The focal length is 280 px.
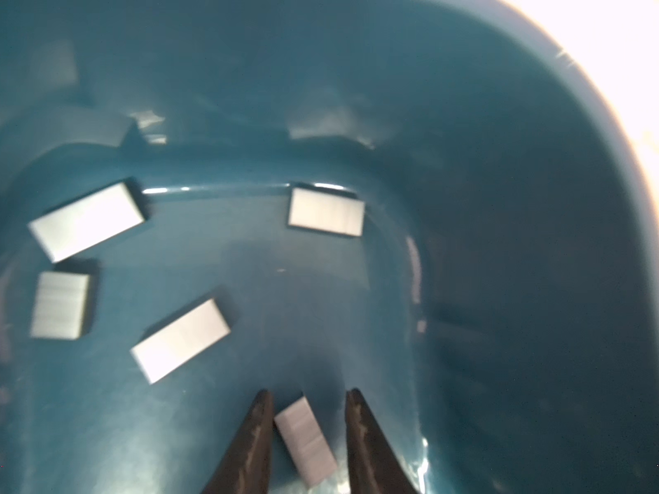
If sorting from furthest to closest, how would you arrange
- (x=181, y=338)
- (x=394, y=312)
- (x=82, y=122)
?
(x=394, y=312), (x=181, y=338), (x=82, y=122)

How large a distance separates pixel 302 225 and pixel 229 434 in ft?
0.229

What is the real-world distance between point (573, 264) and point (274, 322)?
0.082 meters

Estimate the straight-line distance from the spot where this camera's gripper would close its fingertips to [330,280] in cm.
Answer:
4.1

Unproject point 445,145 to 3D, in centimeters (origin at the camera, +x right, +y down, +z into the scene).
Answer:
(3.0, -2.5, 7.5)

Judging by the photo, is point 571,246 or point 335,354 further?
point 335,354

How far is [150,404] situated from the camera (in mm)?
83

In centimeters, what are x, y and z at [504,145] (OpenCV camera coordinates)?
(3.9, -2.2, 6.6)

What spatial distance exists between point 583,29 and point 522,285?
6.34 inches

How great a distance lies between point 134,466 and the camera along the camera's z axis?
3.16 inches

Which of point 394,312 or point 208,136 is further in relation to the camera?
point 394,312

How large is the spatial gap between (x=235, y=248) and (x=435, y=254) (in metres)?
0.070

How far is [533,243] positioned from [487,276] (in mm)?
18

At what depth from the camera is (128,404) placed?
0.081m

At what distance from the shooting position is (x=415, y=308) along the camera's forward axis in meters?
0.108

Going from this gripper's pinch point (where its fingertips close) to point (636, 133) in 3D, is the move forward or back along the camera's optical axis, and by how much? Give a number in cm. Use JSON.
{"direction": "forward", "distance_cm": 6.6}

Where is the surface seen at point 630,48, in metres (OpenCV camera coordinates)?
(0.162, -0.101, 0.163)

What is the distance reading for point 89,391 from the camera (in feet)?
0.257

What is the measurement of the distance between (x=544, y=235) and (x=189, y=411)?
0.110 metres

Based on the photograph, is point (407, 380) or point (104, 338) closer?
point (104, 338)

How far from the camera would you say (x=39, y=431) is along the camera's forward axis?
74mm

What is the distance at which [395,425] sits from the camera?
0.107 m

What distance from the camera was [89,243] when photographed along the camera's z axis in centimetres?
8.0

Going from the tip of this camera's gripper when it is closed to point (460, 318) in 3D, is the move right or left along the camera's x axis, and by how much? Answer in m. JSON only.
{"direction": "right", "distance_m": 0.053}

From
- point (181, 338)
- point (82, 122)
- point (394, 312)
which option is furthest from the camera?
point (394, 312)

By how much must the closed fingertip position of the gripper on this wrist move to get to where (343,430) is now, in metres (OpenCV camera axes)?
(0.013, 0.012, 0.008)

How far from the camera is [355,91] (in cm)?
6.6
